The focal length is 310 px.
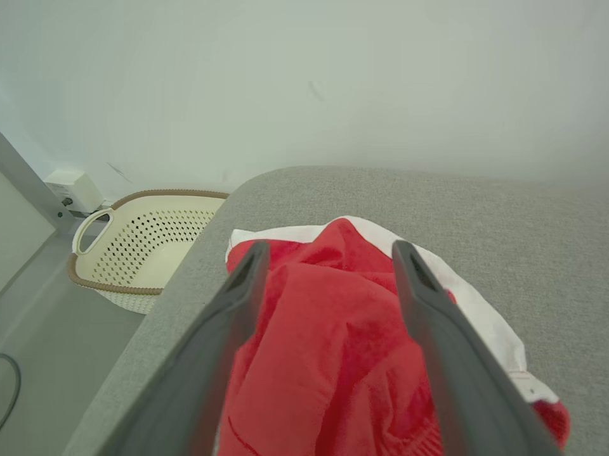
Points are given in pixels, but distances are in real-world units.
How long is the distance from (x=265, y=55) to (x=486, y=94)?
0.27m

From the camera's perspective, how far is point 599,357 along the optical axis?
5.78 inches

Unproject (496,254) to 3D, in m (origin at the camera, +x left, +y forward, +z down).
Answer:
(-0.131, 0.202, 0.018)

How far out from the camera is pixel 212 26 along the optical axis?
14.34 inches

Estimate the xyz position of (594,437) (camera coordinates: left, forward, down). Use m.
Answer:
(-0.130, 0.124, 0.095)

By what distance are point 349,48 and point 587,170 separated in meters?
0.34

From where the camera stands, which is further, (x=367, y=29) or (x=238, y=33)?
(x=238, y=33)

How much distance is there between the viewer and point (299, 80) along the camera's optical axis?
1.253 feet

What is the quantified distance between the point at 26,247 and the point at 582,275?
0.89 metres

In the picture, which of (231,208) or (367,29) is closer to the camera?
(231,208)

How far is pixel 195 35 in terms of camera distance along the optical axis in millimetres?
375

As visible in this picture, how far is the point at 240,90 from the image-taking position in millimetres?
411

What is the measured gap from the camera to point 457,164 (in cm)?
40.5

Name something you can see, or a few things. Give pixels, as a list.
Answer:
- crumpled garment [314,354]
- cream perforated plastic basket [137,254]

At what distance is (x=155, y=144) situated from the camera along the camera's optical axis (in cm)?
51.0

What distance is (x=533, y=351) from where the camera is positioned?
0.15 meters

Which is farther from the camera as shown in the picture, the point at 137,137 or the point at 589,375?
the point at 137,137

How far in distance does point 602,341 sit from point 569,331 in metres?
0.02
